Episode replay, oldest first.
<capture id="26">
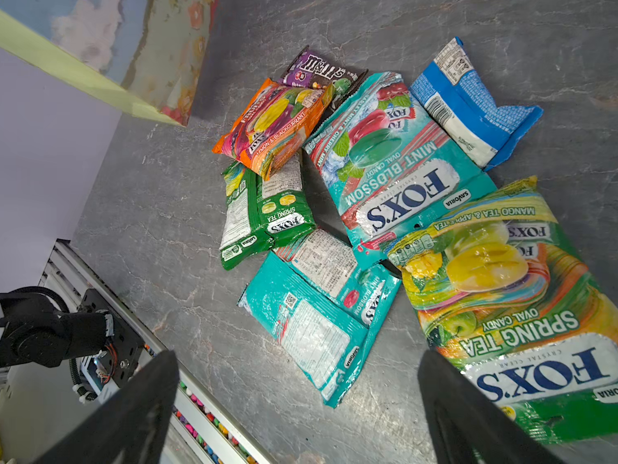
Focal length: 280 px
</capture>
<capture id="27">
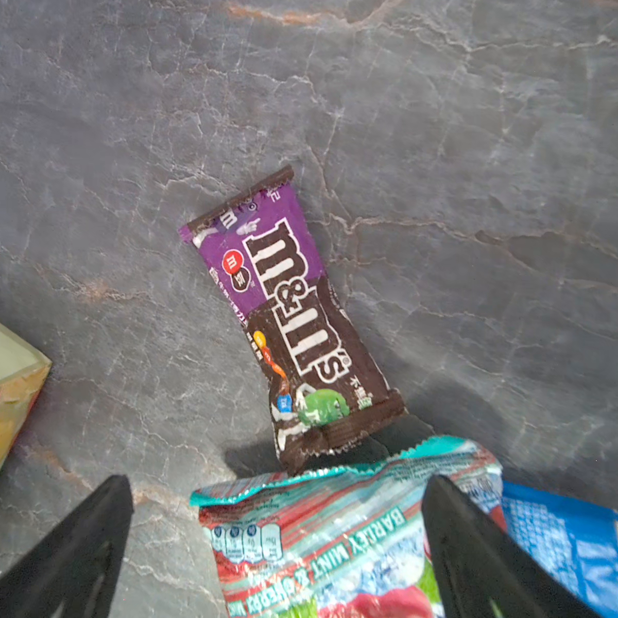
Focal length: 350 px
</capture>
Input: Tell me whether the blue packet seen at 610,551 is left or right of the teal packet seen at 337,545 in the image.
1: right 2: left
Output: 1: right
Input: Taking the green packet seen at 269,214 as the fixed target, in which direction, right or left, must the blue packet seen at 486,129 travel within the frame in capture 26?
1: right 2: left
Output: 2: left
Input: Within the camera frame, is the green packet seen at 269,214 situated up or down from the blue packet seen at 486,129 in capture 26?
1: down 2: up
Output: 1: down
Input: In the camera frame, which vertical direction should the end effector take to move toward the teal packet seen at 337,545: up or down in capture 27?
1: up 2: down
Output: 2: down
